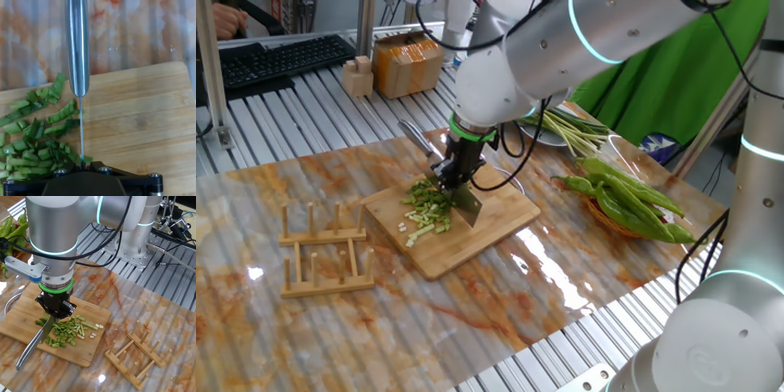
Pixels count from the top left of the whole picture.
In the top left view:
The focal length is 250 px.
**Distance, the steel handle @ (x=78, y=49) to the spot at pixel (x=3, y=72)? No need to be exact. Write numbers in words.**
eight inches

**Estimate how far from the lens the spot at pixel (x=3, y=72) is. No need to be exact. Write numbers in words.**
thirteen inches

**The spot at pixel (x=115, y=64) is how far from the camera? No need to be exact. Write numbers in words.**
thirteen inches

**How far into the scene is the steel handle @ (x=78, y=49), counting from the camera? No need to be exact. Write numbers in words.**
six inches

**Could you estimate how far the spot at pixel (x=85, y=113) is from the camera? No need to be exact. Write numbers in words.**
twelve inches

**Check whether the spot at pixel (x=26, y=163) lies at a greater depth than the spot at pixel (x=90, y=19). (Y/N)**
N

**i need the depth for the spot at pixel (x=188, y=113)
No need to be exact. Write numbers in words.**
twelve inches

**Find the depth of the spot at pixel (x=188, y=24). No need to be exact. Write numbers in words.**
thirteen inches

